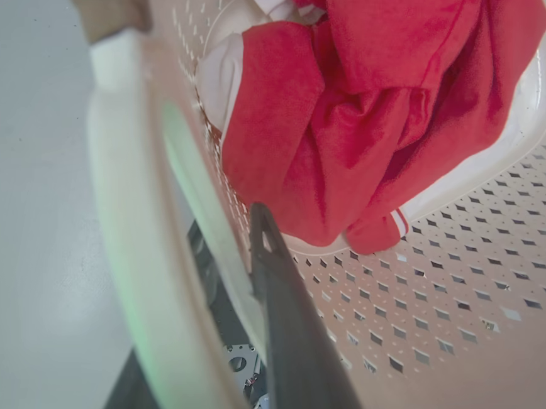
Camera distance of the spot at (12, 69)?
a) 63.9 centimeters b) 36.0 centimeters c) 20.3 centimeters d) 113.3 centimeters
b
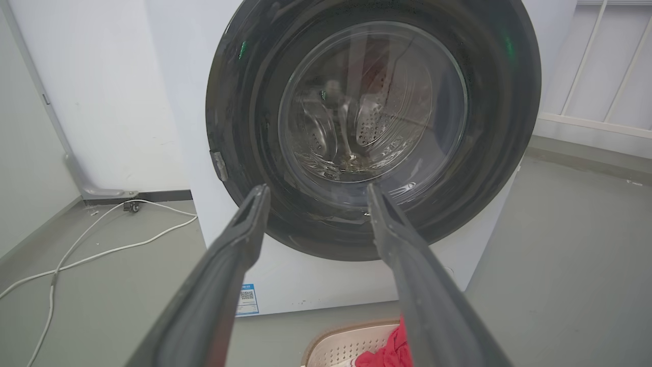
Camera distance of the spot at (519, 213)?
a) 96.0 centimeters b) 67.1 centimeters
a
